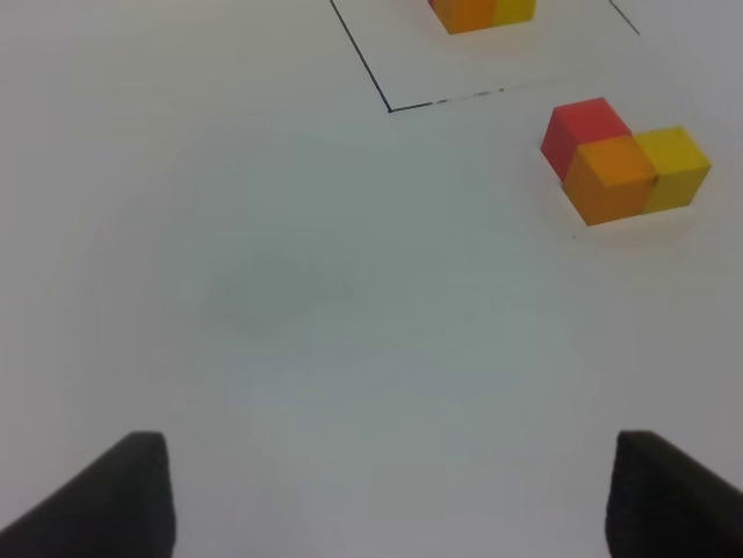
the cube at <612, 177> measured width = 6 cm.
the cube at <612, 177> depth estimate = 45 cm.
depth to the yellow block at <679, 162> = 45 cm.
